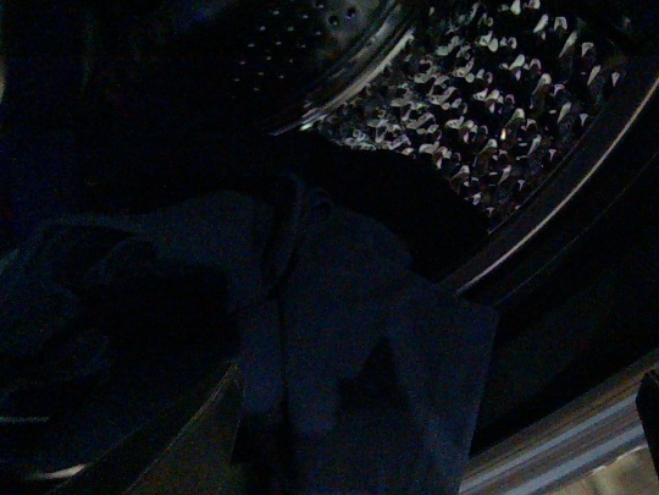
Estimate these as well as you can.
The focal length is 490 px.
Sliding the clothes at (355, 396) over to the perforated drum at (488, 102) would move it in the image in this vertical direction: up.
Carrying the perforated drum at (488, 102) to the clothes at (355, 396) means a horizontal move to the left in the frame.
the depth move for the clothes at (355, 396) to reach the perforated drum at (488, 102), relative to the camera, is farther
